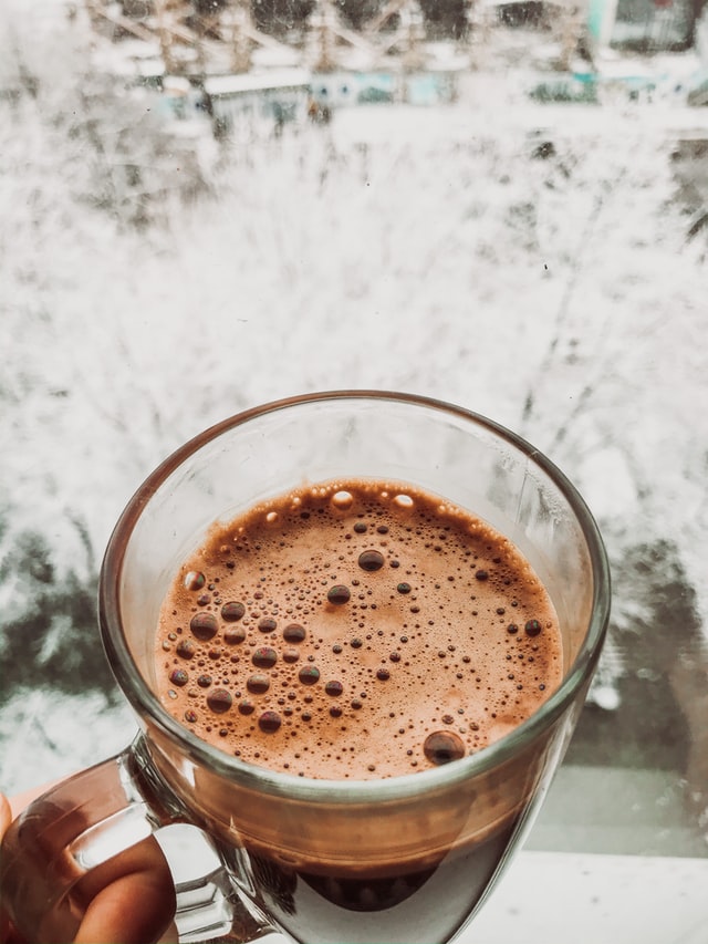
Checking: how far is the mug rim located at 315,784 from my camera right now? Answer in a sentence. The depth is 0.209 meters.
What's the actual width across the mug rim located at 315,784? Tell me briefly. 0.080 meters, roughly.
Can the hand, opened 0.04 meters, get around the hot chocolate located at 354,633? Write 1 for yes and 0 for no. 0
